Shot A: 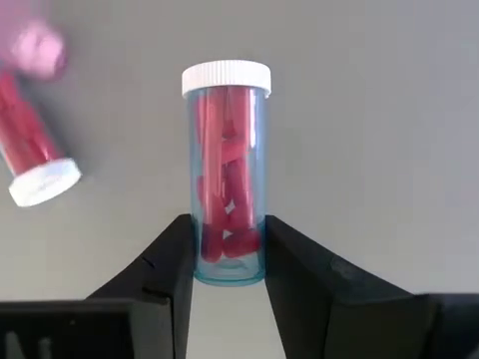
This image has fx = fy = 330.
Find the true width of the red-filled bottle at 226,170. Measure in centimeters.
2.2 cm
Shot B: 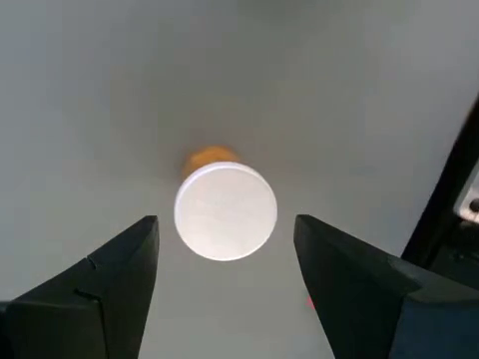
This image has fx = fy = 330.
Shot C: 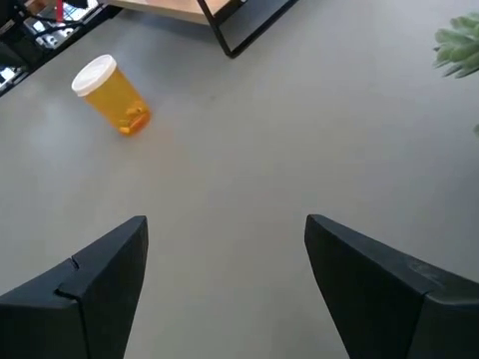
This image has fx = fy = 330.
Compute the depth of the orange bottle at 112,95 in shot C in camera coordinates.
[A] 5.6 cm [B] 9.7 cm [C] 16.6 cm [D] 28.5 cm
[D] 28.5 cm
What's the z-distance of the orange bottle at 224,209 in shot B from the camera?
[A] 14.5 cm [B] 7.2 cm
[A] 14.5 cm
